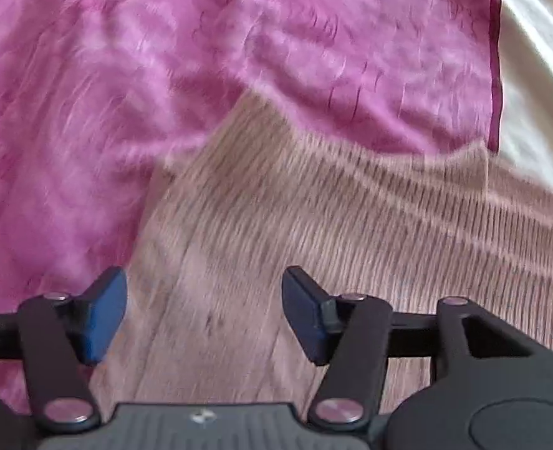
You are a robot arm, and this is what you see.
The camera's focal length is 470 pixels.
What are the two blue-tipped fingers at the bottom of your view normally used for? They are normally used for gripping and picking things up.
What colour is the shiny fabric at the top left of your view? The shiny fabric is a bright pinkish purple.
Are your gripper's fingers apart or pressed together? The gripper's fingers are apart, with a gap between them.
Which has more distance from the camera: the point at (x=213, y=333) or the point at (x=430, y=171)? point at (x=430, y=171)
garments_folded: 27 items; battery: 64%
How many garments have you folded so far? I have folded 27 garments so far.
